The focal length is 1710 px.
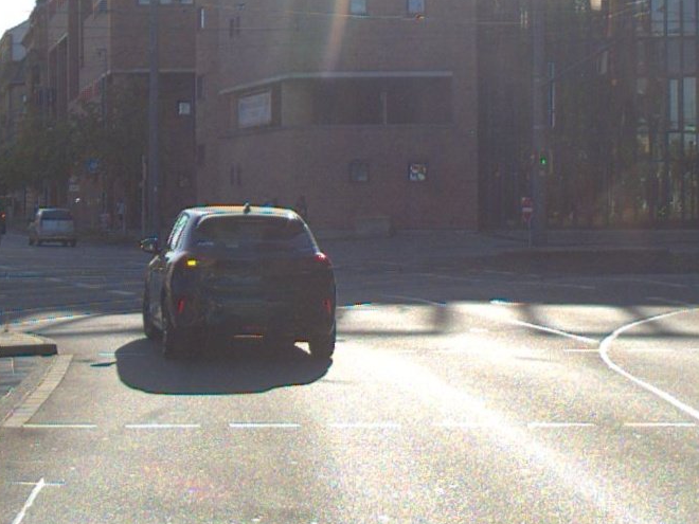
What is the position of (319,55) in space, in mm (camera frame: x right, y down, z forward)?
(-1244, -8120, 70414)

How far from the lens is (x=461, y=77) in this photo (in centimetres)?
7064

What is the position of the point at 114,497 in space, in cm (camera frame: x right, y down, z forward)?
(-118, 113, 863)

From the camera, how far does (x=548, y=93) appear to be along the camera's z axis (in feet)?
206

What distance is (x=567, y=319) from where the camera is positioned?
73.0 ft

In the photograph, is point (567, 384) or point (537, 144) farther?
point (537, 144)

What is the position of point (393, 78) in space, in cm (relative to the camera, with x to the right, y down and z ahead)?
(189, -747, 7289)

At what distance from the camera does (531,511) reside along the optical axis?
27.7 feet

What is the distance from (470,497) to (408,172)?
204 feet

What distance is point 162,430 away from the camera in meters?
11.1

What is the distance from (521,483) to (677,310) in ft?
48.6

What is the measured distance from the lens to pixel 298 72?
7040 centimetres

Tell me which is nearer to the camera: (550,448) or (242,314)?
(550,448)

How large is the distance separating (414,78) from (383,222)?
7414mm

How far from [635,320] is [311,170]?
161 ft

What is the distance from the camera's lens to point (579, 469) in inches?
381

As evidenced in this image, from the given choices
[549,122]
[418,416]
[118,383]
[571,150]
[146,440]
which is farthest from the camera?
[571,150]

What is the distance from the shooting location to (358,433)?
434 inches

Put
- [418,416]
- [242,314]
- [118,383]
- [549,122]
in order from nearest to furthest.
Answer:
[418,416]
[118,383]
[242,314]
[549,122]

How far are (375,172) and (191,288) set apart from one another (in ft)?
179

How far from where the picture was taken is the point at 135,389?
1357 centimetres

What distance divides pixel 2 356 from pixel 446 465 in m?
8.04
